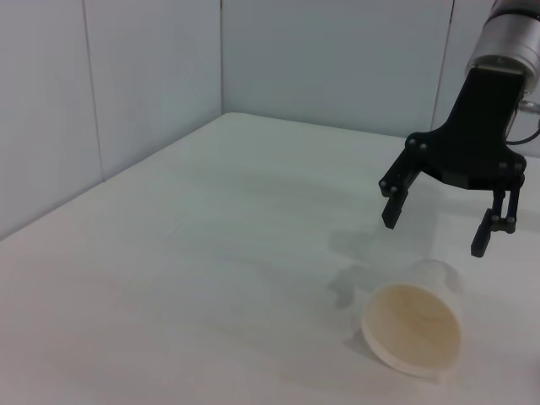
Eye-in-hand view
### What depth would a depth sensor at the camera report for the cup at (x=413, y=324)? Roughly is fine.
The cup at (x=413, y=324) sits about 411 mm away.

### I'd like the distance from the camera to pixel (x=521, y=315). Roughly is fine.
459 mm, roughly.

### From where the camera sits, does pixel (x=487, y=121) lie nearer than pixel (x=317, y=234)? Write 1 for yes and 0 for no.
1

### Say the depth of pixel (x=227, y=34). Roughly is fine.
Close to 904 mm.

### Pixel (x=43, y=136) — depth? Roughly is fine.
The depth is 558 mm.

